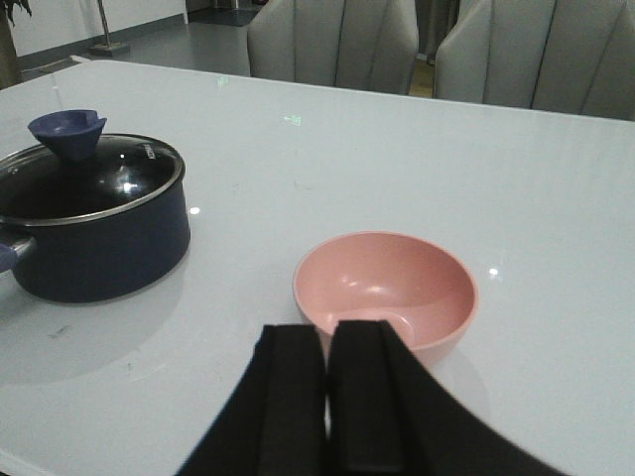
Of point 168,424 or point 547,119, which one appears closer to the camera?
point 168,424

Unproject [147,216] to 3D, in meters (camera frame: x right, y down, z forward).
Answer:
(-0.136, -0.008, 0.399)

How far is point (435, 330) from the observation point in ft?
1.215

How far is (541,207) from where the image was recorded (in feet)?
1.820

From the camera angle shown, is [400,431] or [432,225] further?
[432,225]

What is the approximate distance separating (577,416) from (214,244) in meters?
0.344

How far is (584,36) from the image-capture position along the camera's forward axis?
42.59 inches

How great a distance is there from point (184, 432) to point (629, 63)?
43.81 inches

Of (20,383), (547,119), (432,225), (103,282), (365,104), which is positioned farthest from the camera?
(365,104)

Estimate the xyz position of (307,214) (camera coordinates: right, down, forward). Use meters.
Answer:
(-0.009, -0.013, 0.549)

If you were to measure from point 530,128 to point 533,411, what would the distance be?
0.527m

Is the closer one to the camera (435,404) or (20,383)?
(435,404)

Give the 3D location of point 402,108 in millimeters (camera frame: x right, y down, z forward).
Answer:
(148, -199, 828)

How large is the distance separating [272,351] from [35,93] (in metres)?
0.997

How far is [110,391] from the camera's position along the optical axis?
0.351m

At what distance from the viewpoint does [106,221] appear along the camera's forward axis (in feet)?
1.247

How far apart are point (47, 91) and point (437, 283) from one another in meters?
0.854

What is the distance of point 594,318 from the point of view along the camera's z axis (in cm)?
40.5

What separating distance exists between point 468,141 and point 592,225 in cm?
23.6

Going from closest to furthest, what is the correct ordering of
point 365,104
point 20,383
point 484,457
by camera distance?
1. point 484,457
2. point 20,383
3. point 365,104

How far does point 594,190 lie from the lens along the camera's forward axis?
1.913 feet

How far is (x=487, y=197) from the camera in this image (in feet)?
1.882

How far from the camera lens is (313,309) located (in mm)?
383
